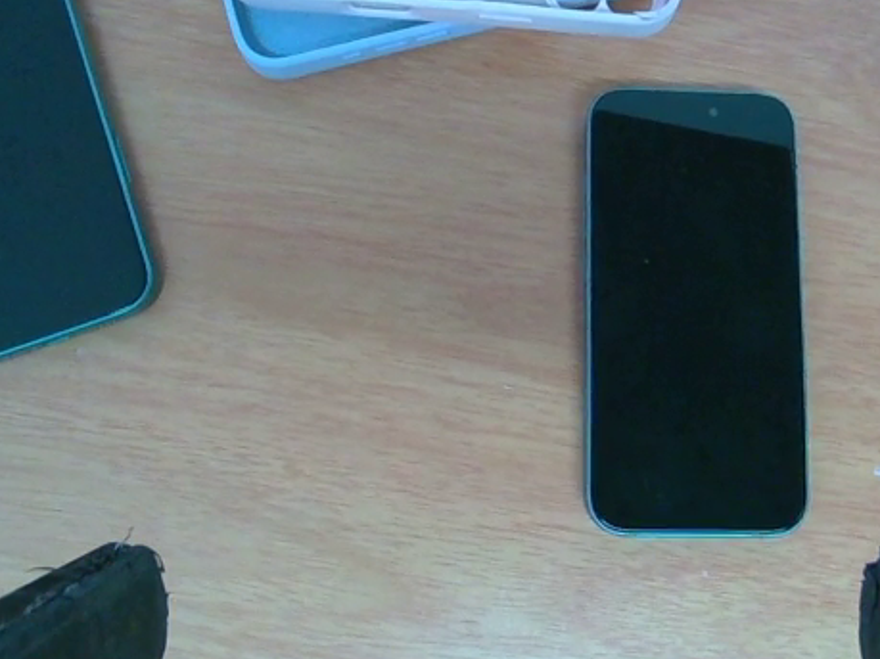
> After a horizontal flip of this frame, like a selfie preview, where would the bare black phone appear: right or left? Return JSON.
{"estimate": "left"}
> If a pan meant to centre the bare black phone went the wrong way, which edge of the view would the bare black phone drift toward, left or right? Return JSON.
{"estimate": "right"}
